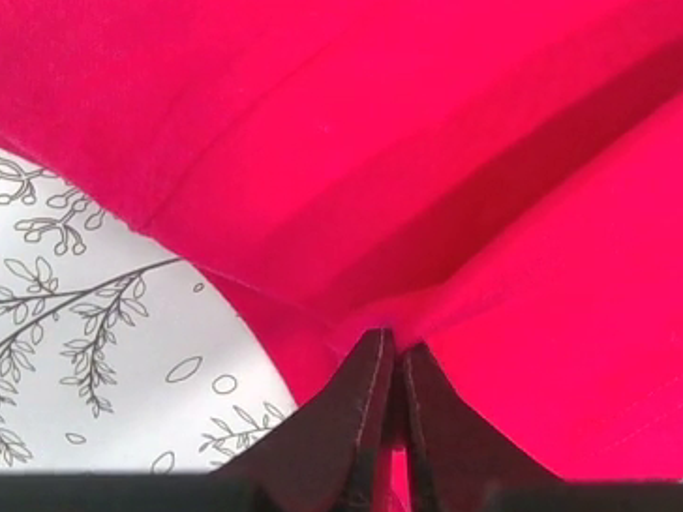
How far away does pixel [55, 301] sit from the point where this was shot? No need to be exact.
186 millimetres
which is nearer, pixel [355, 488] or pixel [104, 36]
pixel [355, 488]
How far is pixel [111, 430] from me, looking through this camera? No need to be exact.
201 millimetres
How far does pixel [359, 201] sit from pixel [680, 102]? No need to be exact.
79 millimetres
